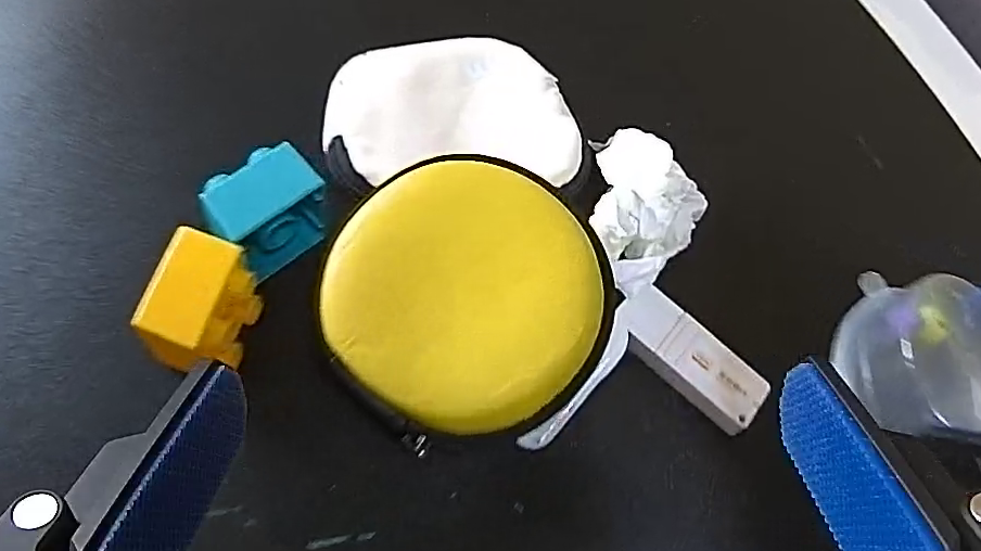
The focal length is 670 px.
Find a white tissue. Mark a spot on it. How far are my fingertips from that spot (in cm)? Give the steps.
Where the fingertips would meet: at (513, 361), depth ≈ 13.1 cm
White tissue: at (647, 212), depth ≈ 19.7 cm
Ahead = object depth - fingertip depth = 19.7 - 13.1 = 6.6 cm
Right of the fingertips ≈ 4.0 cm
Down from the fingertips ≈ -2.7 cm
Total distance = √(ahead² + right² + down²) = √(6.6² + 4.0² + (-2.7)²) = 8.2 cm
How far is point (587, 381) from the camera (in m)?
0.185
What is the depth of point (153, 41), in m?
0.236
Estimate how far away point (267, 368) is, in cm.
18.0
